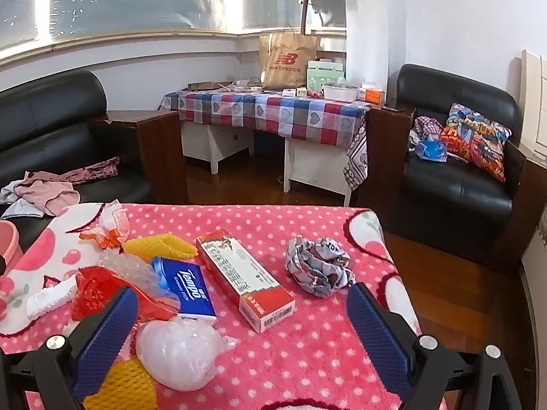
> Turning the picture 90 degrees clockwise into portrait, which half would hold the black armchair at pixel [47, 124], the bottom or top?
Top.
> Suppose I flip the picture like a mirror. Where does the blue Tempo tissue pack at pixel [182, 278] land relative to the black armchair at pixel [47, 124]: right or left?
Left.
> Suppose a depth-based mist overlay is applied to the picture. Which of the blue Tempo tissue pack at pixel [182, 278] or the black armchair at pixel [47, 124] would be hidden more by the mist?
The black armchair.
